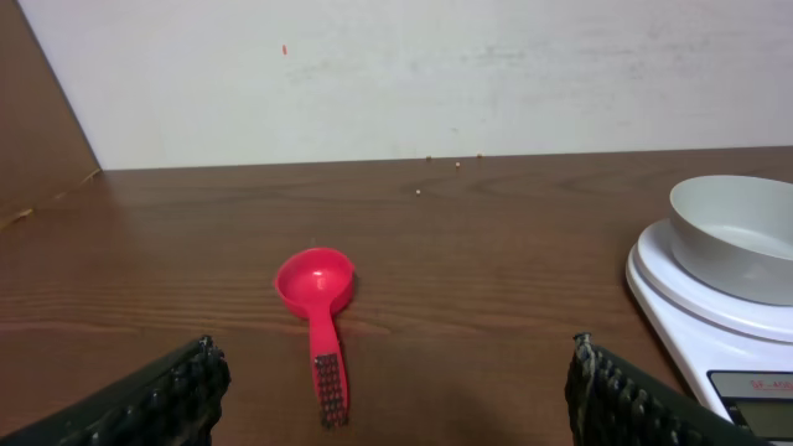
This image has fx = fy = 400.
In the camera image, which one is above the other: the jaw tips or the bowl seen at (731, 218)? The bowl seen at (731, 218) appears above the jaw tips in the camera image.
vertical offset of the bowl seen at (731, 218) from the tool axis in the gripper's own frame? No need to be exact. The up/down offset of the bowl seen at (731, 218) from the tool axis, in the gripper's own frame, is 7 centimeters down.
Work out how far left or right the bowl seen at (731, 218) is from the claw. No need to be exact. 27 centimeters to the right, approximately.
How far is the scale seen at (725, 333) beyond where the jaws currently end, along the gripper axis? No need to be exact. Approx. 14 centimeters.
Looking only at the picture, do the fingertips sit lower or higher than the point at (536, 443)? The fingertips are higher in the picture.
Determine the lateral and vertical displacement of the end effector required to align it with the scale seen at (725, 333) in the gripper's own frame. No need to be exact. It's 22 centimeters to the right and 11 centimeters down in the gripper's frame.
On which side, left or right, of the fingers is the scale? From what I can see, right.
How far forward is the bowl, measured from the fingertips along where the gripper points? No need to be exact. Looks like 23 centimeters.
